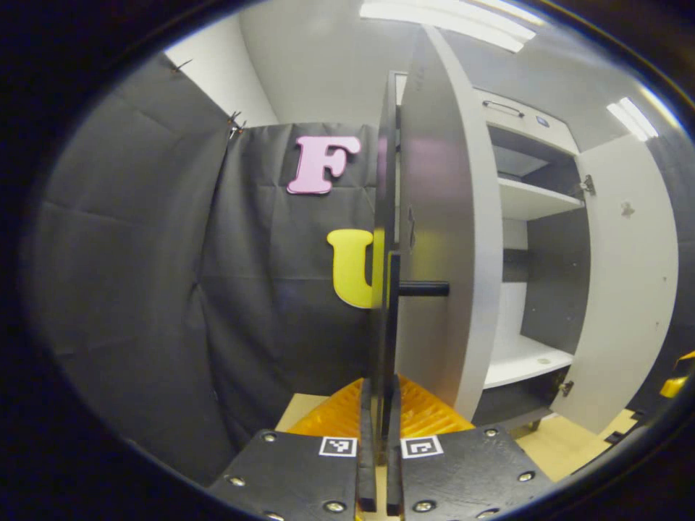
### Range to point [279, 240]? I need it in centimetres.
57.6

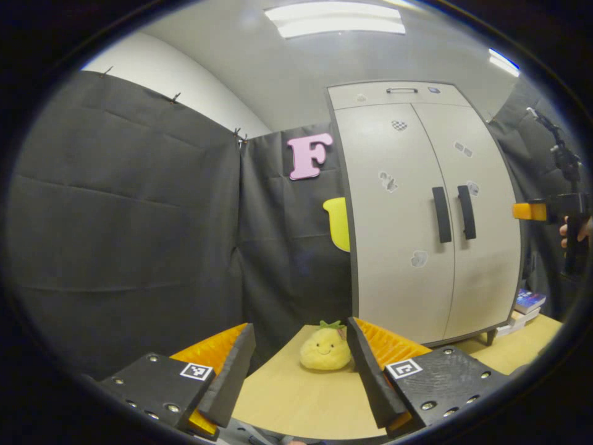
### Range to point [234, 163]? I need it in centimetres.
129.6

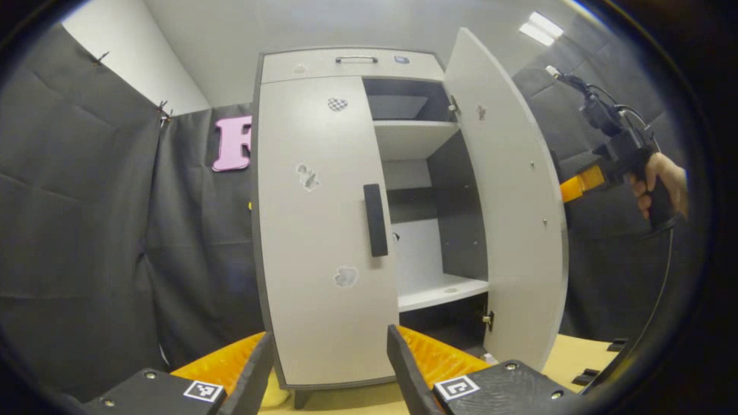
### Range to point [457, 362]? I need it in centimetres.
9.5

